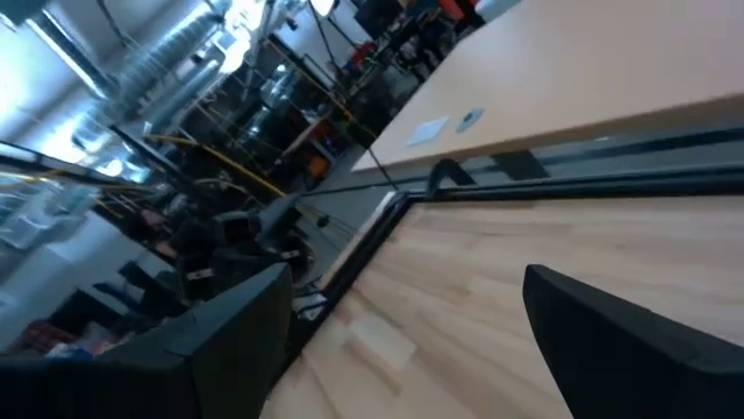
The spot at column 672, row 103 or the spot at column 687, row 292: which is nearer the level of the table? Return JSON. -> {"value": "spot at column 687, row 292"}
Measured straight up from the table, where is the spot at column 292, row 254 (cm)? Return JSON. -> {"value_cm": 16.4}
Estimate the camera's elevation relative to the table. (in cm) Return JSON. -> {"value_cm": 31.0}
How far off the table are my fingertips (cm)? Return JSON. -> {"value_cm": 25.5}
